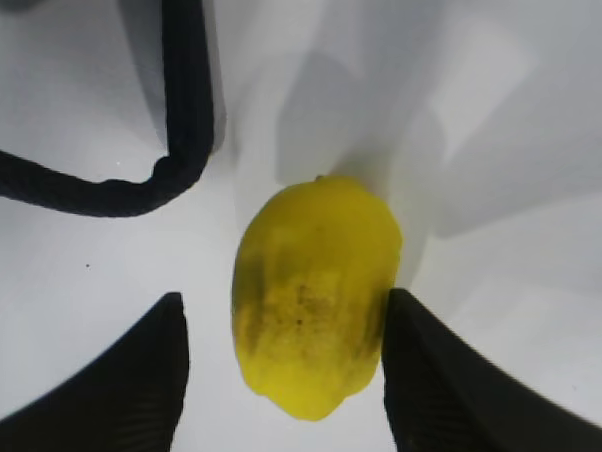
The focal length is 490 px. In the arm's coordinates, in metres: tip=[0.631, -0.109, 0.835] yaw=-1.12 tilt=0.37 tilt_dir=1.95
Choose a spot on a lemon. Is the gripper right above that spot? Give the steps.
Lemon: pixel (318, 257)
Where the gripper would land: (281, 324)
Gap right in the image ≈ 0.007 m
Gap up in the image ≈ 0.018 m
Image right, in the arm's axes = (cos(yaw), sin(yaw)) = (cos(-1.12), sin(-1.12)) = (0.436, -0.900)
Image up, in the arm's axes = (-sin(yaw), cos(yaw)) = (0.900, 0.436)
Move = gap right · image right + gap up · image up = 0.007 · (0.436, -0.900) + 0.018 · (0.900, 0.436) = (0.019, 0.002) m
Goal = tip + move = (0.631, -0.109) + (0.019, 0.002) = (0.650, -0.107) m
Length of the move = √(0.019² + 0.002²) = 0.019 m
Lined up (within 0.02 m)? 0.019 < 0.02, so yes
